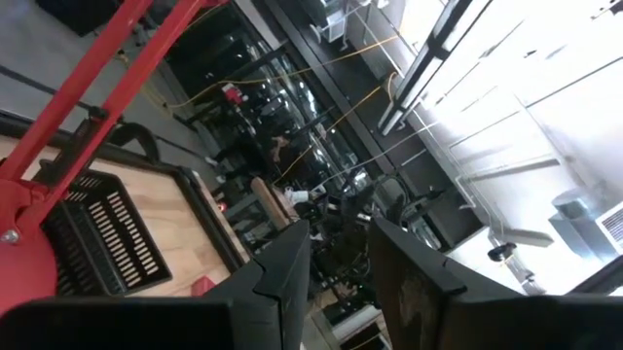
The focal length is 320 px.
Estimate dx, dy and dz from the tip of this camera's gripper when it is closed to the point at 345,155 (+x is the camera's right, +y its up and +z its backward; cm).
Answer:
(39.0, 31.4, -390.4)

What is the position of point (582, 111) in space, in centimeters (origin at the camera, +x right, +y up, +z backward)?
(181.2, 45.2, -210.0)

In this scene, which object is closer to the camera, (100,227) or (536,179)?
(100,227)

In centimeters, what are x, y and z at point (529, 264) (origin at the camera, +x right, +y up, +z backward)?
(229.1, -92.3, -331.8)

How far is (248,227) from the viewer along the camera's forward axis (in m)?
3.132

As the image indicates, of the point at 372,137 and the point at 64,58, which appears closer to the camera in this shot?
the point at 64,58

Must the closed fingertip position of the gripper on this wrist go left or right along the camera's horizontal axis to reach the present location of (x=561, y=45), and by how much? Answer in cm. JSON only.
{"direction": "right", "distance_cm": 155.2}

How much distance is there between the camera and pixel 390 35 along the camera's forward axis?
3552 mm

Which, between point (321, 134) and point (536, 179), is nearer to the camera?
point (536, 179)

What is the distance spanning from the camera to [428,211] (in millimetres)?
3909

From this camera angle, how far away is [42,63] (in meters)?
2.175

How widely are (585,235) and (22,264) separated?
3032 mm

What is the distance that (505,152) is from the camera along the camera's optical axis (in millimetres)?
2974

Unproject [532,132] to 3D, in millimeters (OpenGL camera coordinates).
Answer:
(1804, 375, -2568)

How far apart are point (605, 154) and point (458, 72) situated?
133.2 centimetres

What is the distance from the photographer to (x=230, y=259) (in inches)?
28.14

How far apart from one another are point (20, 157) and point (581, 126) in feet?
9.402

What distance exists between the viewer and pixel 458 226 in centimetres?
386.3

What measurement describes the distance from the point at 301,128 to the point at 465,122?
6.255 ft

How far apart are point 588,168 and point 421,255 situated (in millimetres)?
2986

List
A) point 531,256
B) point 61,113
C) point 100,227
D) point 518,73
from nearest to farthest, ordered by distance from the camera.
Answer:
point 61,113 < point 100,227 < point 518,73 < point 531,256

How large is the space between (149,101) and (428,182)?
3472 millimetres

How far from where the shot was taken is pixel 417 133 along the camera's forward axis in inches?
160.65

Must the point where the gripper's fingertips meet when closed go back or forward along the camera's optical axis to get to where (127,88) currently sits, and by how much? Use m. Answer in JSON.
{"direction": "forward", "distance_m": 0.109}

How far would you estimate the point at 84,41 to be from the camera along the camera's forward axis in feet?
10.071

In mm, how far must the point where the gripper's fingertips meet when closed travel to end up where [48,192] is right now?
222

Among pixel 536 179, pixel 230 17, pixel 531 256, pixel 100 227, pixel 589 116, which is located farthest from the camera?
pixel 230 17
